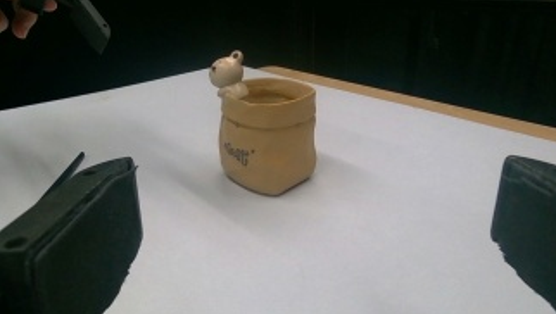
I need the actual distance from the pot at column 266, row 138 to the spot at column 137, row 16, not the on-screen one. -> About 98.2 cm.
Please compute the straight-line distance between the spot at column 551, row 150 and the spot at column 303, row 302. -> About 30.8 cm.
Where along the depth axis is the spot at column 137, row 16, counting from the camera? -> About 108.3 cm.
